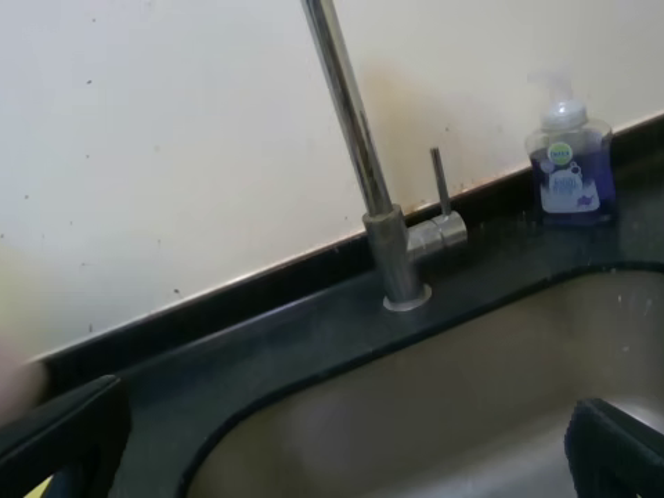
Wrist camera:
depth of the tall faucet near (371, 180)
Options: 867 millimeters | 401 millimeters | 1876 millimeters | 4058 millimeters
401 millimeters
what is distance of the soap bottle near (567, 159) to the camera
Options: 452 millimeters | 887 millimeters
452 millimeters
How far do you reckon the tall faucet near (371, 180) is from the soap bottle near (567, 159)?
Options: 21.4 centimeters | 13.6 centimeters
21.4 centimeters
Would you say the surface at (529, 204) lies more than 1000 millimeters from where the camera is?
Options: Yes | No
No
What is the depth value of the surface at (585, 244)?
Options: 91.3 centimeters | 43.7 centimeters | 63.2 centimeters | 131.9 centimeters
43.7 centimeters
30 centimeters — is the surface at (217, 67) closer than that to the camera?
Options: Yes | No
No
